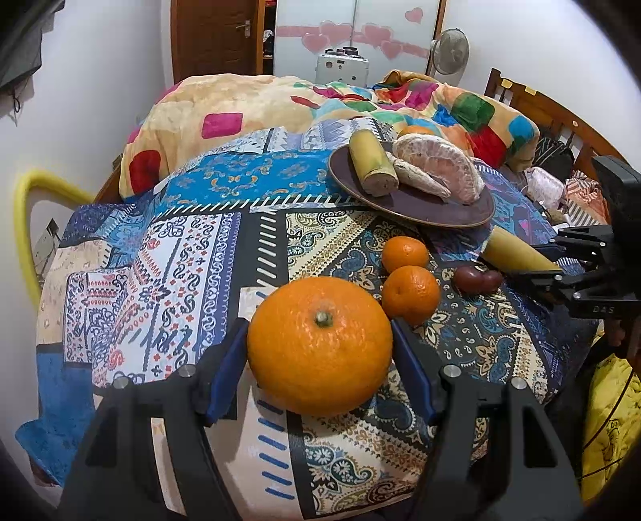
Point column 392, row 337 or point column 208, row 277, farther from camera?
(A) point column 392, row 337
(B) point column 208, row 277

B

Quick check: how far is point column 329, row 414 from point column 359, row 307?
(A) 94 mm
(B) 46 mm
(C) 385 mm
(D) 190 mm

B

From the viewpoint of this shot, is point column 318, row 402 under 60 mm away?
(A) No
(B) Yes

A

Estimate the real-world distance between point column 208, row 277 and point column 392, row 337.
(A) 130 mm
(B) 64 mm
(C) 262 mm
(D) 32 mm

A

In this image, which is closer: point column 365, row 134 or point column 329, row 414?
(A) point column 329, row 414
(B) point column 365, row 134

A

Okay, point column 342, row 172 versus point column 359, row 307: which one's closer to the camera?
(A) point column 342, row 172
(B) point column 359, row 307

B

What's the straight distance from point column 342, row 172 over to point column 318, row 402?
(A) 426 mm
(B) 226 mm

B

